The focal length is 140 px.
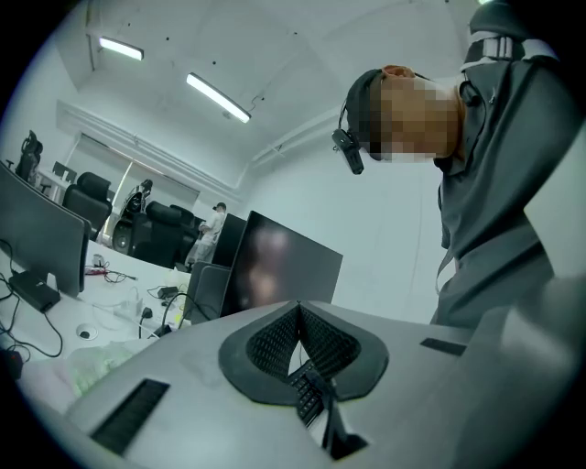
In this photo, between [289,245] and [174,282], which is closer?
[289,245]

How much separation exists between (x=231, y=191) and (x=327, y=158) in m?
2.241

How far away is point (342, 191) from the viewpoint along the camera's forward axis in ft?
4.603

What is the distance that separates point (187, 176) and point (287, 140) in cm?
215.8

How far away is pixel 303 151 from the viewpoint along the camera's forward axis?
7.293 ft

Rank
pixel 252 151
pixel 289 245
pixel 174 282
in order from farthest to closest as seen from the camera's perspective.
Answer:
pixel 252 151
pixel 174 282
pixel 289 245

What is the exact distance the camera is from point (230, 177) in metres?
2.809

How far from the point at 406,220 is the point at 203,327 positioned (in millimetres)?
1244

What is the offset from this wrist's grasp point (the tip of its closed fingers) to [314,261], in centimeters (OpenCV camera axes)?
(7.9, 6.9, 48.8)

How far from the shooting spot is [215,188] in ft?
8.961

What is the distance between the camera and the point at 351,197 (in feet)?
4.313

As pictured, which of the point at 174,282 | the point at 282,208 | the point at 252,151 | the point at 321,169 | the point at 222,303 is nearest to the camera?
the point at 222,303

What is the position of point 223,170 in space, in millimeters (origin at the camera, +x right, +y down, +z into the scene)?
(-1553, -1385, 2684)

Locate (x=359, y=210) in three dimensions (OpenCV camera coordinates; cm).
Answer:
(60.2, -22.1, 120.9)

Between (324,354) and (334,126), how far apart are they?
2.178m

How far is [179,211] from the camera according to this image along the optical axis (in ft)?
3.750

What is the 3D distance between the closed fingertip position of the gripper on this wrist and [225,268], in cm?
42.3

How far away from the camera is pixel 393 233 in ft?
3.085

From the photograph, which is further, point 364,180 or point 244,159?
point 244,159

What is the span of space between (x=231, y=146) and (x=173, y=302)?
3.281 meters

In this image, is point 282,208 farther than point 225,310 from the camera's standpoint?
Yes

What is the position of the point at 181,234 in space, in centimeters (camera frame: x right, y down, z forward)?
(-114.7, 0.2, 117.6)

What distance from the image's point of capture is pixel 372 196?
115.5cm

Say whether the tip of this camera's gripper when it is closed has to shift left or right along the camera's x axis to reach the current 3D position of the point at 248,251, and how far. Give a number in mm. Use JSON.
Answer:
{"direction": "left", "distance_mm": 139}

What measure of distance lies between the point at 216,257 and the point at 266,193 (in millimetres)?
2230

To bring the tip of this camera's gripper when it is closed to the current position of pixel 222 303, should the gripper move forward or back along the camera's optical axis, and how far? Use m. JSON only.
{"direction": "forward", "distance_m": 0.225}

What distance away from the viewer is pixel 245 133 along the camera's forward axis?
7.796 feet
